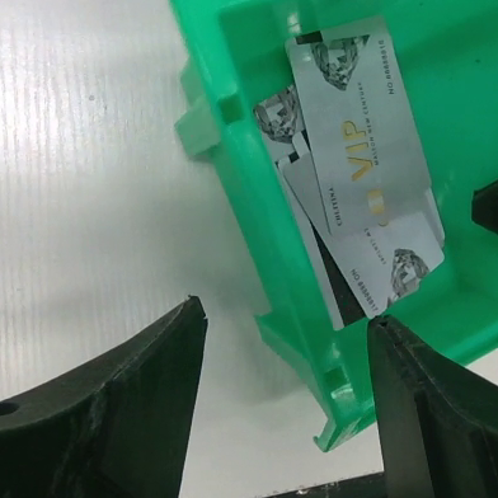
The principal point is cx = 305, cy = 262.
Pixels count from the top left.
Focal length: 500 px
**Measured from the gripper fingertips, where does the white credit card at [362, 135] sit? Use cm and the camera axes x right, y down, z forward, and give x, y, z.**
(3.3, -7.8, 8.1)

